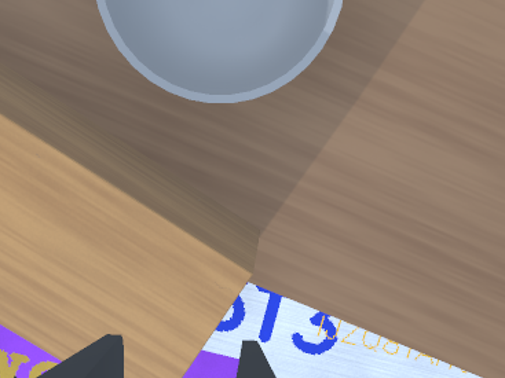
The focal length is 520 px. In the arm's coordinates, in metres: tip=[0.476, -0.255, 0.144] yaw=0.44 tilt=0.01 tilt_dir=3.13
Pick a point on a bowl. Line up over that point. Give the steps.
Bowl: pixel (219, 17)
Spot straight below the gripper: (210, 298)
Gap right in the picture ≈ -0.007 m
Gap up in the picture ≈ 0.094 m
Picture right, in the arm's axes = (cos(yaw), sin(yaw)) = (cos(0.44), sin(0.44)) = (0.905, 0.426)
Picture up, in the arm's axes = (-sin(yaw), cos(yaw)) = (-0.426, 0.905)
Move = gap right × picture right + gap up × picture up = -0.007 × (0.905, 0.426) + 0.094 × (-0.426, 0.905) = (-0.046, 0.082) m
Goal = tip + move = (0.476, -0.255) + (-0.046, 0.082) = (0.430, -0.173) m
Distance to move = √((-0.046)² + 0.082²) = 0.094 m
Already lined up (within 0.02 m)? 0.094 ≥ 0.02, so no
